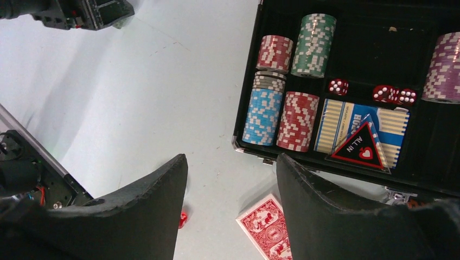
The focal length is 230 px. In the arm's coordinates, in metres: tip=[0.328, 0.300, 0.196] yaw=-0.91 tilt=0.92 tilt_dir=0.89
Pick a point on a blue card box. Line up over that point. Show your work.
Blue card box: pixel (346, 125)
Spot straight below the gripper: (265, 145)
Offset right in the picture ≈ 0.093 m
Offset up in the picture ≈ 0.022 m
Picture right, in the arm's axes = (cos(yaw), sin(yaw)) = (cos(-0.91), sin(-0.91)) = (0.614, -0.790)
Picture up, in the arm's axes = (-sin(yaw), cos(yaw)) = (0.790, 0.614)
Move = offset right * picture right + offset up * picture up = 0.093 * (0.614, -0.790) + 0.022 * (0.790, 0.614) = (0.074, -0.060) m
Goal = tip + move = (0.328, 0.300) + (0.074, -0.060) = (0.402, 0.240) m
Length of the move = sqrt(0.074^2 + (-0.060)^2) = 0.095 m
Already lined up (within 0.02 m)? 0.095 >= 0.02, so no
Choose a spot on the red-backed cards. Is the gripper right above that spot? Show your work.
Red-backed cards: pixel (268, 233)
Spot straight below the gripper: (265, 145)
Offset right in the picture ≈ -0.001 m
Offset up in the picture ≈ -0.122 m
Picture right, in the arm's axes = (cos(yaw), sin(yaw)) = (cos(-0.91), sin(-0.91)) = (0.614, -0.790)
Picture up, in the arm's axes = (-sin(yaw), cos(yaw)) = (0.790, 0.614)
Move = offset right * picture right + offset up * picture up = -0.001 * (0.614, -0.790) + (-0.122) * (0.790, 0.614) = (-0.097, -0.074) m
Goal = tip + move = (0.328, 0.300) + (-0.097, -0.074) = (0.231, 0.226) m
Length of the move = sqrt((-0.097)^2 + (-0.074)^2) = 0.122 m
Lined up (within 0.02 m)? 0.122 >= 0.02, so no
